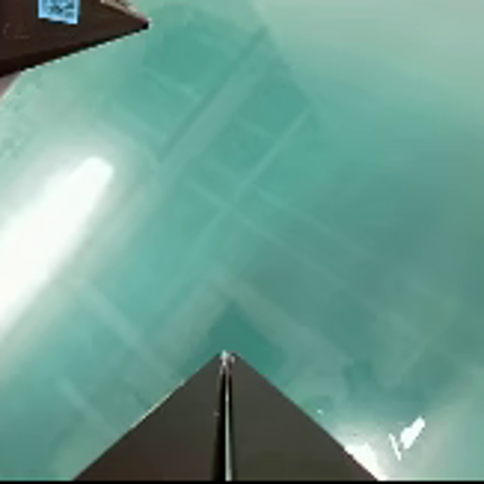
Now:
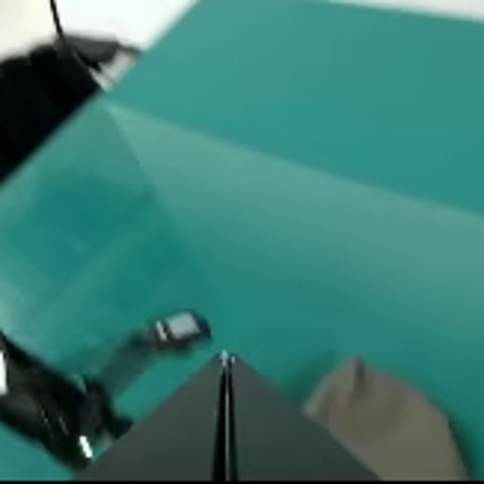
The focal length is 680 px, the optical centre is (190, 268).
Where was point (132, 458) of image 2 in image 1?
on the gripper
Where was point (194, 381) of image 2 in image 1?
on the gripper
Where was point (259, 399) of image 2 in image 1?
on the gripper
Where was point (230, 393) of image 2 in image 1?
on the gripper
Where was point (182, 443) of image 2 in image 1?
on the gripper
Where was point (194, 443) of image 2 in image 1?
on the gripper
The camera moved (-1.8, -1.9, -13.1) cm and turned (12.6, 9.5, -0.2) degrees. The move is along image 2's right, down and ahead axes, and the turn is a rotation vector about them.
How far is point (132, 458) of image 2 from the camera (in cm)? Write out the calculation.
Match in image 1: it moves with the camera, so can't triangulate
Depth ~ 11.2 cm
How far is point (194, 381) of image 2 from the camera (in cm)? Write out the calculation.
Match in image 1: it moves with the camera, so can't triangulate
Depth ~ 14.7 cm
